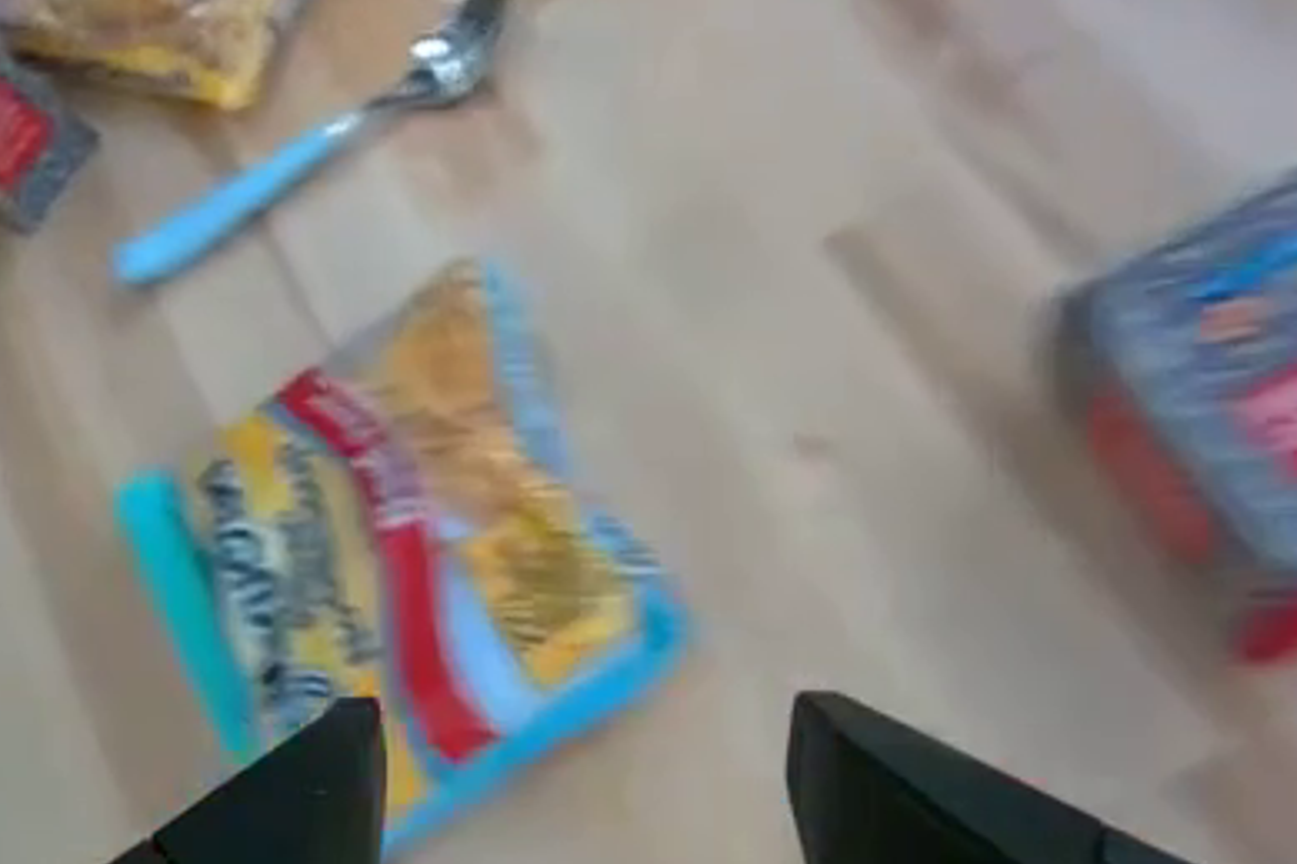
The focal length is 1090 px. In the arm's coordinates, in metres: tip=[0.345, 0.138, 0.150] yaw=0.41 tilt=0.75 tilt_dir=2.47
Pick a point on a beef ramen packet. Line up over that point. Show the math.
Beef ramen packet: at (385, 558)
Where the gripper would land: (832, 834)
Offset right in the image ≈ -0.092 m
Offset up in the image ≈ 0.064 m
Image right, in the arm's axes = (cos(yaw), sin(yaw)) = (cos(0.41), sin(0.41)) = (0.917, 0.399)
Image up, in the arm's axes = (-sin(yaw), cos(yaw)) = (-0.399, 0.917)
Move = offset right · image right + offset up · image up = -0.092 · (0.917, 0.399) + 0.064 · (-0.399, 0.917) = (-0.110, 0.022) m
Goal = tip + move = (0.345, 0.138) + (-0.110, 0.022) = (0.235, 0.160) m
Distance to move = √((-0.110)² + 0.022²) = 0.112 m
Lined up already (within 0.02 m)? 0.112 ≥ 0.02, so no
